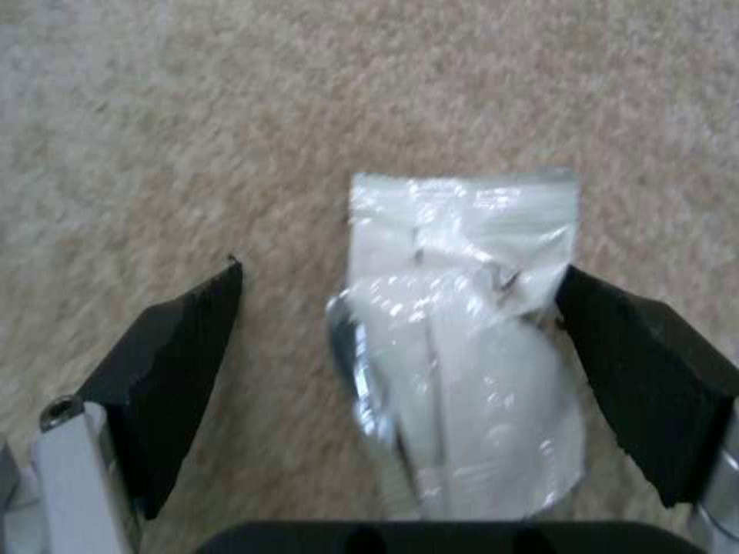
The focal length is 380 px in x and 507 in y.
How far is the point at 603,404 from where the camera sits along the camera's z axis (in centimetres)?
9.9

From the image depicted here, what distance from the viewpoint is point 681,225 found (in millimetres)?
132

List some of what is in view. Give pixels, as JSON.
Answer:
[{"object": "clear white plastic packet", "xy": [463, 339]}]

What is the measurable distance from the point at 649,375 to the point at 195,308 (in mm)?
107

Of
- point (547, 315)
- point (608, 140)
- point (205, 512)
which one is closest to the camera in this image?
point (205, 512)

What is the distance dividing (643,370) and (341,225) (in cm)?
9.0

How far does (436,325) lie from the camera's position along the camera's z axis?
0.105 m

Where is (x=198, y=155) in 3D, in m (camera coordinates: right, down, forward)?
(-0.063, -0.033, 0.138)

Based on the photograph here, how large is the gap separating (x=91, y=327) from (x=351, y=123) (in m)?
0.101

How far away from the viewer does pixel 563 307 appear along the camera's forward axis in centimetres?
11.7

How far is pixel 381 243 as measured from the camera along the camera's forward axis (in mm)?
117

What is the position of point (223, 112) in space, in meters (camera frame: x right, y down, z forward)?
(-0.057, -0.048, 0.147)

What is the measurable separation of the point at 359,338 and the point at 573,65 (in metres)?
0.137

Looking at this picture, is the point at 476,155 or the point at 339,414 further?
the point at 476,155

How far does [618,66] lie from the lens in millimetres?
164

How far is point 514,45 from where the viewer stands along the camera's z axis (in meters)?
0.168

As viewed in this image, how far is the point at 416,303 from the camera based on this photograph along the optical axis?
0.352 ft

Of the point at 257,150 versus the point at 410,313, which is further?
the point at 257,150
